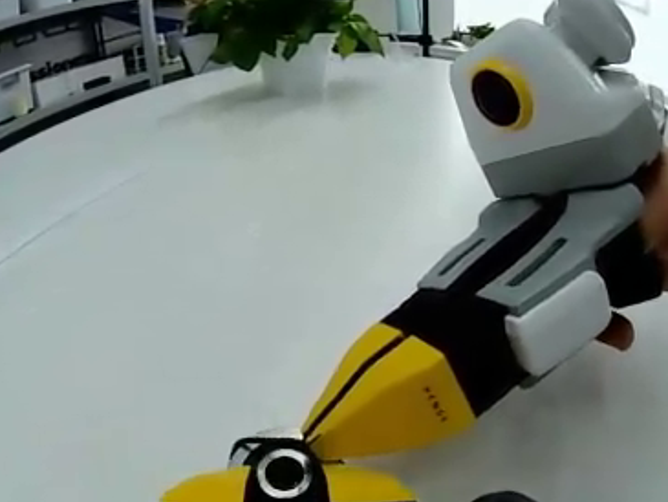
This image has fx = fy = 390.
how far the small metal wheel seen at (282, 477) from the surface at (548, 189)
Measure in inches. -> 5.7
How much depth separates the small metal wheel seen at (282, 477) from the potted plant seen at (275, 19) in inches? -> 19.5
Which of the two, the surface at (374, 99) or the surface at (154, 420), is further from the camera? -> surface at (374, 99)
